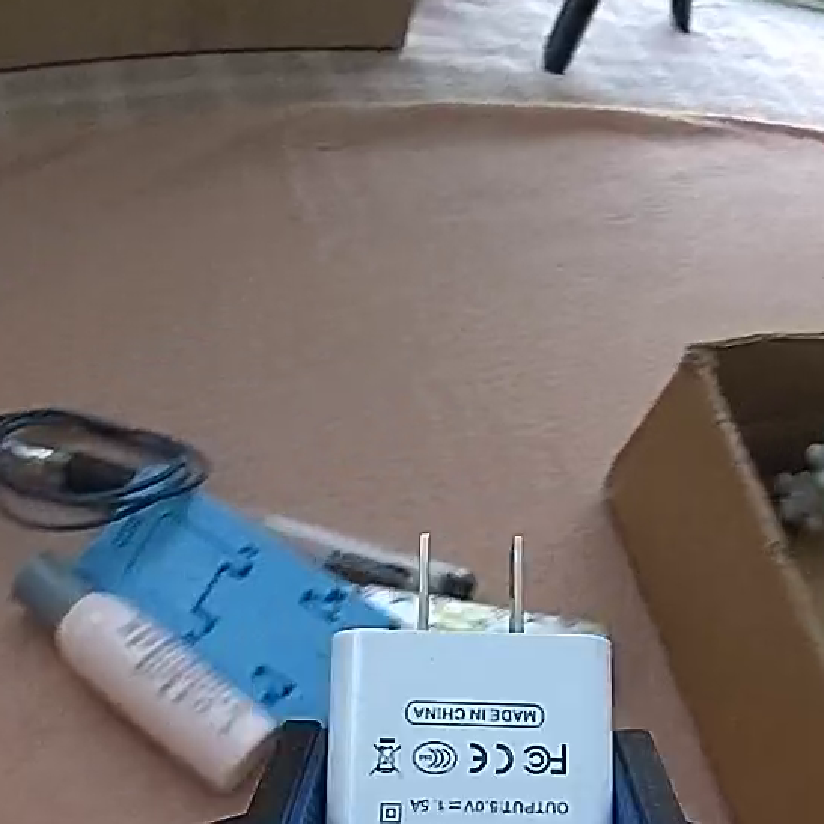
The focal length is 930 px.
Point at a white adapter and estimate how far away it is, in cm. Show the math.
Position in the image: (470, 820)
Opposite edges: (328, 774), (611, 776)
Apparent span = √((611 - 328)² + (776 - 774)²) = 283 px
True span ≈ 3.3 cm
Depth = focal length × true span / apparent span = 930 × 3.3 / 283 = 10.8 cm
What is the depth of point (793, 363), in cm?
26.1
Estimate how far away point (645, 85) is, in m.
0.452
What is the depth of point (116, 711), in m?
0.208
